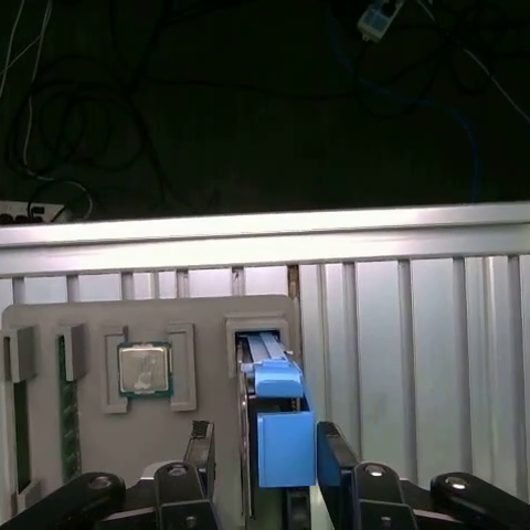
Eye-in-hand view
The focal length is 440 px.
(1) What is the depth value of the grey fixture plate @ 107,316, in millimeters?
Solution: 304 millimeters or so.
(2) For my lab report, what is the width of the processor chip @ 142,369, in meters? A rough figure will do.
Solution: 0.04 meters wide.
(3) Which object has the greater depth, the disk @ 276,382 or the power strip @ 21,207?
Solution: The power strip is the more distant one.
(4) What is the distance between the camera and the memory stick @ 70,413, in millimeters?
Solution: Maybe 291 millimeters.
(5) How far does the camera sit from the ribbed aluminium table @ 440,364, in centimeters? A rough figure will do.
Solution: Roughly 31 centimeters from the viewpoint.
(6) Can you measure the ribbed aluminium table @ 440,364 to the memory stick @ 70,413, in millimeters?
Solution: Somewhere around 260 millimeters.
